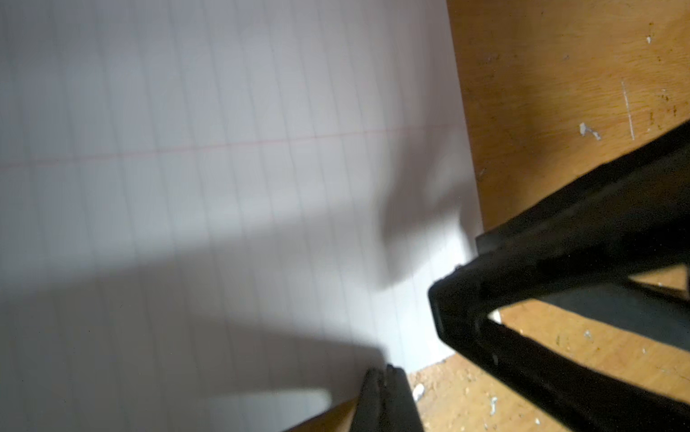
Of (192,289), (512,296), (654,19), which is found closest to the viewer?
(512,296)

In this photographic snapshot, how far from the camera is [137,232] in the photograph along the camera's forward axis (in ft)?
0.258

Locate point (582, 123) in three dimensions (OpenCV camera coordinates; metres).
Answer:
(0.116, -0.042, 0.135)

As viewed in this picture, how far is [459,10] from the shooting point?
0.113 meters

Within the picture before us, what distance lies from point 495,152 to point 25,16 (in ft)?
0.461

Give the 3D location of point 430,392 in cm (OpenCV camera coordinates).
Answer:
(3.1, 5.8, 10.5)

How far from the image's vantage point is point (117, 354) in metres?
0.078

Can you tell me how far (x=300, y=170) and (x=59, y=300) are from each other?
61 mm

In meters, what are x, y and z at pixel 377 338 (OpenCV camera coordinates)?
(0.011, 0.037, 0.099)

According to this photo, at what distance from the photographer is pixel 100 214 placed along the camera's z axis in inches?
3.01

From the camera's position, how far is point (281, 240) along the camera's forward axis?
8.9cm

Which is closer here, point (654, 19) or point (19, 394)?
point (19, 394)

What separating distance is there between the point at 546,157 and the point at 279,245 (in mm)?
120

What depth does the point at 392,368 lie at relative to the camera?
0.091 meters

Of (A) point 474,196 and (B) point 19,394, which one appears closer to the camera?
(B) point 19,394

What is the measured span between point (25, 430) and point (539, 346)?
0.112 m

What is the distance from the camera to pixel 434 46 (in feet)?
0.353

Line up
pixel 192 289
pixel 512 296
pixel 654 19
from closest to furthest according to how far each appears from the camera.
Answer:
1. pixel 512 296
2. pixel 192 289
3. pixel 654 19

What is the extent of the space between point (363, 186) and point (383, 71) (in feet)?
0.122

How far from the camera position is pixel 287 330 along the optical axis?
0.090m

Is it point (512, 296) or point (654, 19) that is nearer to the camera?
point (512, 296)

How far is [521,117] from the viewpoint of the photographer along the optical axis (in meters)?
0.123

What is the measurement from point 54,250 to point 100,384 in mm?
31
